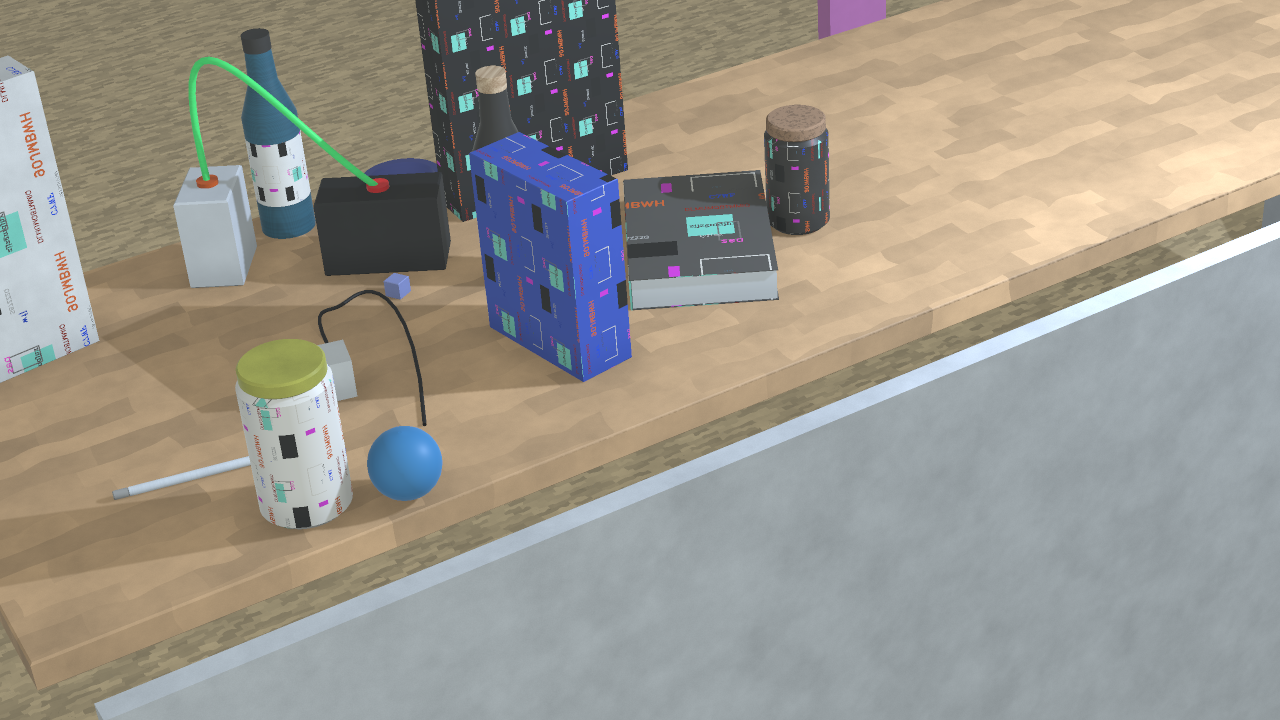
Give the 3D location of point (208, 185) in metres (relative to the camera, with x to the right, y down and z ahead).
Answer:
(-0.453, -0.183, 2.137)

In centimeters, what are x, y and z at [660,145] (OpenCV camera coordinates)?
(2.4, -25.1, 238.6)

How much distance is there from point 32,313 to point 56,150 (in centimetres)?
214.3

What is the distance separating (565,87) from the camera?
224.4 cm

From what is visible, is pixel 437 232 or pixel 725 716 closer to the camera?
pixel 725 716

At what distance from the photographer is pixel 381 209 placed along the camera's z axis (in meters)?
2.13

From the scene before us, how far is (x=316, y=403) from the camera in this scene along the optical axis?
5.679ft

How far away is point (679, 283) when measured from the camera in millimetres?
2060

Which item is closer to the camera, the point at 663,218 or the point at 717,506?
the point at 717,506

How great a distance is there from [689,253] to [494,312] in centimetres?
21.2

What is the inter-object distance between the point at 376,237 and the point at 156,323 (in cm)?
24.4

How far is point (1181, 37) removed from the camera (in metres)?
2.55

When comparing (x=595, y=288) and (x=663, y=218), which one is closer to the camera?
(x=595, y=288)

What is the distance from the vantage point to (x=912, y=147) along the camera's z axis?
234.0cm

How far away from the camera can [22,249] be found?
1991mm

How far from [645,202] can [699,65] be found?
206.6 centimetres

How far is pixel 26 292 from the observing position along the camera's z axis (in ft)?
6.60
